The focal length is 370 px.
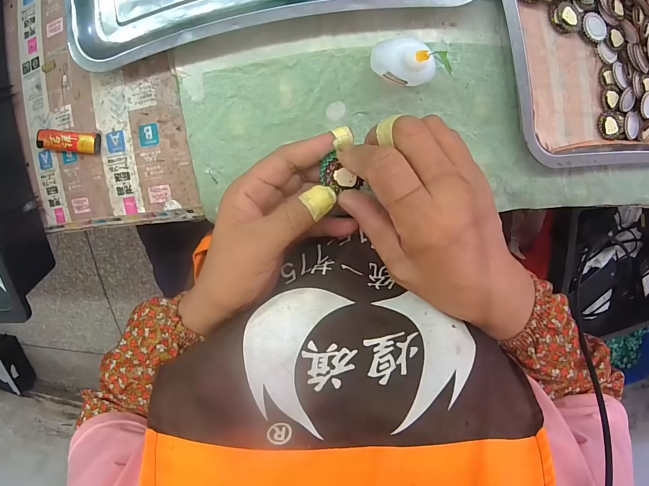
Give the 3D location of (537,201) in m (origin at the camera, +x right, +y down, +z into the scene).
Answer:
(0.201, -0.040, 0.300)

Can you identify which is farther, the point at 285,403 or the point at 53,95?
the point at 53,95

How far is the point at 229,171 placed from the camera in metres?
0.296

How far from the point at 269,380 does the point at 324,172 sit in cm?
14.3

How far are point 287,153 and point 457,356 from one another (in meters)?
0.175

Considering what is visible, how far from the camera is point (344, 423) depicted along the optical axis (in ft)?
0.660

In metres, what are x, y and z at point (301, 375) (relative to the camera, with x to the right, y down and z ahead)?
(-0.014, 0.087, 0.230)

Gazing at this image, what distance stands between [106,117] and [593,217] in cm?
72.7

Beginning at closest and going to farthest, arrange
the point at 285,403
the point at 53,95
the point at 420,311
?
the point at 285,403
the point at 420,311
the point at 53,95

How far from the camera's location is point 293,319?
0.242 m

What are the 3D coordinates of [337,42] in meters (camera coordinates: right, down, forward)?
(0.013, -0.157, 0.256)

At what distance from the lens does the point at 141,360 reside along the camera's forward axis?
27.5 cm

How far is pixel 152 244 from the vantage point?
1.575ft

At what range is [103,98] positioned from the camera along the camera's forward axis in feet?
0.897

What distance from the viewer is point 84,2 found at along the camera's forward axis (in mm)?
224

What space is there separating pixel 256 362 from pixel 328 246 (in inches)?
4.65

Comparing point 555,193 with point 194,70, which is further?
point 555,193

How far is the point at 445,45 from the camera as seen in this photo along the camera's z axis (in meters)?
0.250

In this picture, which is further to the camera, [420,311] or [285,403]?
[420,311]

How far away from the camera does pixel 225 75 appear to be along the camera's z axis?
268mm

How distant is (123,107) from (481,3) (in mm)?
321

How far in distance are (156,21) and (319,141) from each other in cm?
18.3

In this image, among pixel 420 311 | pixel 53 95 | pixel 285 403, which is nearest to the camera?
pixel 285 403
